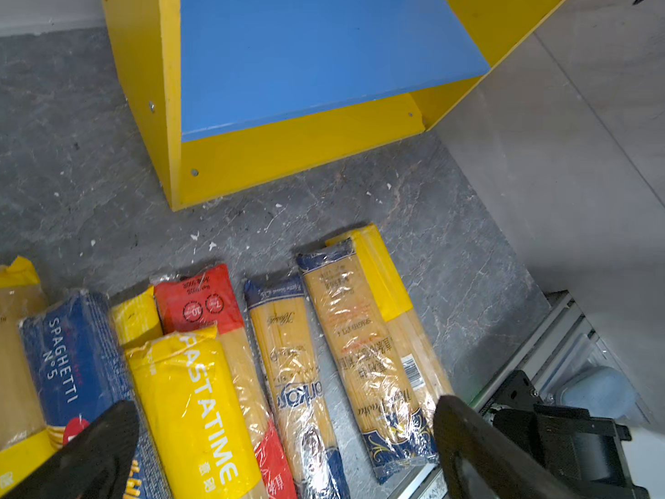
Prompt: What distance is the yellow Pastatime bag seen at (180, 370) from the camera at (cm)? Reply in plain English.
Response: About 29.1 cm.

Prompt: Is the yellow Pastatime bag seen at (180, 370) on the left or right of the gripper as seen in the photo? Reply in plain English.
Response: Left!

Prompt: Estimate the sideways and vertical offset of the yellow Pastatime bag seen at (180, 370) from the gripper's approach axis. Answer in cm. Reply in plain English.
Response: The gripper should go 10.0 cm left and 14.3 cm down.

